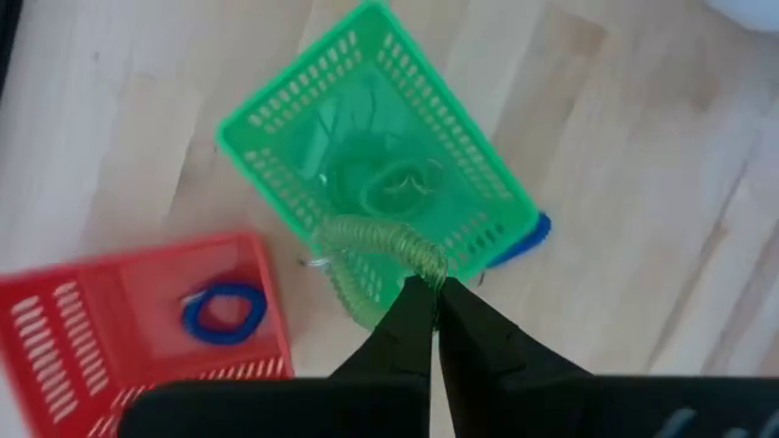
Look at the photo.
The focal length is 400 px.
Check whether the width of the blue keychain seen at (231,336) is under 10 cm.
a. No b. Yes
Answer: b
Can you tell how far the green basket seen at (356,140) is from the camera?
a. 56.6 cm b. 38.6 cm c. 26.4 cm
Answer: c
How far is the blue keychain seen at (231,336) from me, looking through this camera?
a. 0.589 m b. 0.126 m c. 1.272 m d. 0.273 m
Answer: d
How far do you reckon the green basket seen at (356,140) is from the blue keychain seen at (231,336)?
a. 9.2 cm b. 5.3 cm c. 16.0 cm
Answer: c
